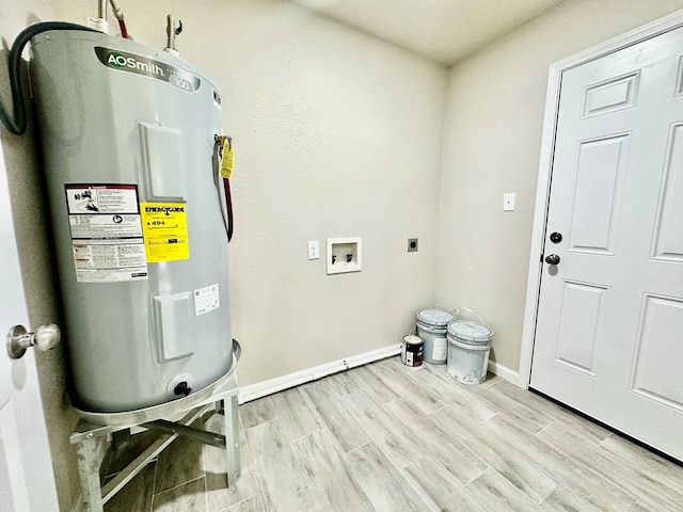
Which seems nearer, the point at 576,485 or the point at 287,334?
the point at 576,485

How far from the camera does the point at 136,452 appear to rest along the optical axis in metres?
1.33

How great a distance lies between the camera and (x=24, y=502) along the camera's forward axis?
1.68 feet

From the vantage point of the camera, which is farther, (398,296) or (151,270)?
(398,296)

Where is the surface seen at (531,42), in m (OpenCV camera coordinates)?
(1.20, -1.35, 1.71)

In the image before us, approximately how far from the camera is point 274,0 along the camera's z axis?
1536mm

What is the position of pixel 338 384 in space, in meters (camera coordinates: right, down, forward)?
(-0.02, 0.91, 1.91)

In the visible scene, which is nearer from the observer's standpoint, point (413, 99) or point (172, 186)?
point (172, 186)

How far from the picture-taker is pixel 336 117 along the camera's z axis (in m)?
1.80

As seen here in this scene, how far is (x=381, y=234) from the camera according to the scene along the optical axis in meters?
2.10

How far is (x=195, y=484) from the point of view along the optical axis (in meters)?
1.18

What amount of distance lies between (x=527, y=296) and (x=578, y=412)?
2.32 ft

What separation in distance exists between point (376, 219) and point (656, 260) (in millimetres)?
1496

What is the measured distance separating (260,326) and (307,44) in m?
1.77

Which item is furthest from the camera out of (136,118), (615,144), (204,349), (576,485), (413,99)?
(413,99)

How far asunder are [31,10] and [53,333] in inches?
47.9

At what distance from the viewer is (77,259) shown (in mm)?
802

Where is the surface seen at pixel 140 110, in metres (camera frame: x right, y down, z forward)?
(-0.58, -0.42, 0.78)

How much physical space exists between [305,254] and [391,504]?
1.31m

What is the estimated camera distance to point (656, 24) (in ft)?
4.05

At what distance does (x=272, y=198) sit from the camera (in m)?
1.66

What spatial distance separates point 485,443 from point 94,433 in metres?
1.67

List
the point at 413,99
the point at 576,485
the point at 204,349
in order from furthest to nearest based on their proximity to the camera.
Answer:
the point at 413,99, the point at 576,485, the point at 204,349
